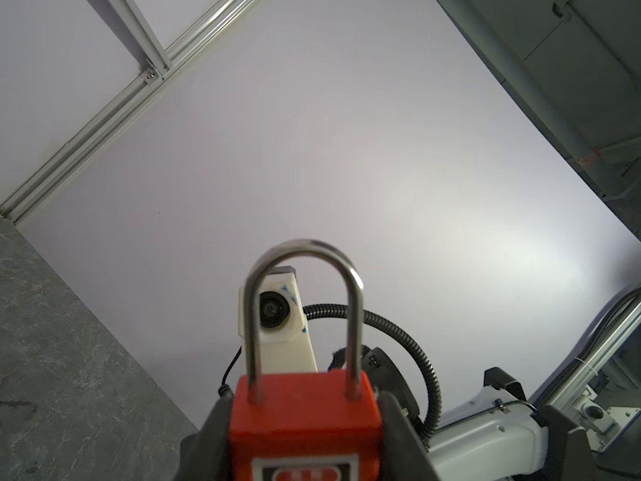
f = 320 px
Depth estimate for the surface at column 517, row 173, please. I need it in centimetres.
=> Maybe 75.1 centimetres.
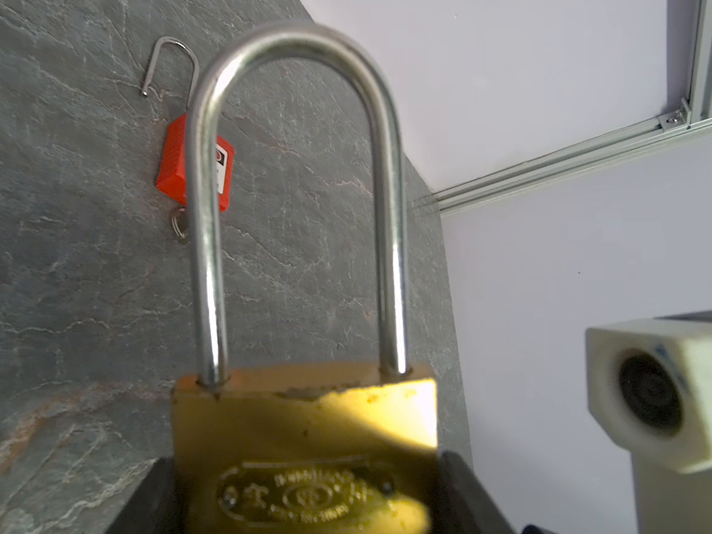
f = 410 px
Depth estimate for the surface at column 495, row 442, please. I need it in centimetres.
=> Maybe 67.3 centimetres.
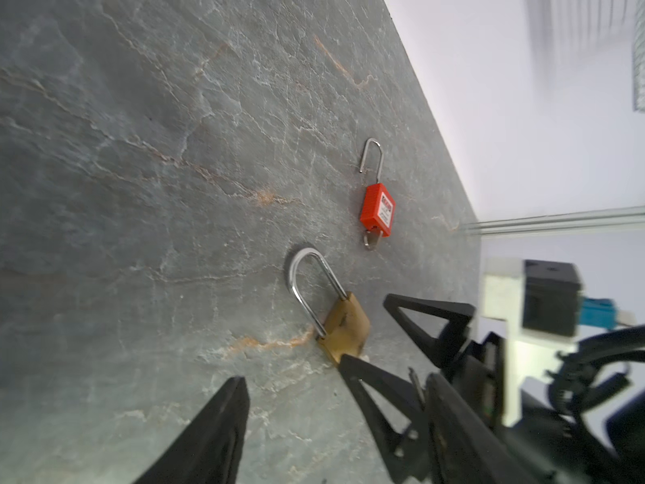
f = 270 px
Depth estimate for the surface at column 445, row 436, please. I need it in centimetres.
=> Maybe 7.8 centimetres.
